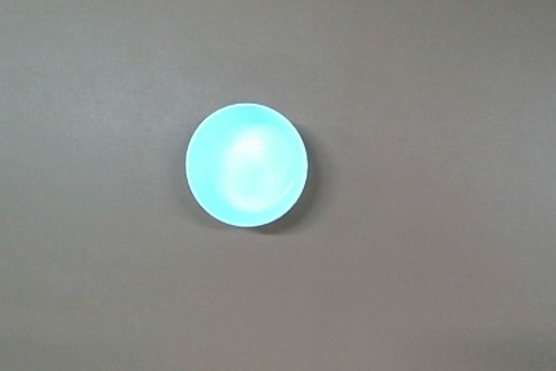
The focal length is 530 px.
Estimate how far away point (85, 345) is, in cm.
57.9
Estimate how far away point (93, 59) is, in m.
0.56
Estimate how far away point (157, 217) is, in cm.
56.7
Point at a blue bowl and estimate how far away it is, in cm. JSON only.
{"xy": [247, 165], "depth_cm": 55.9}
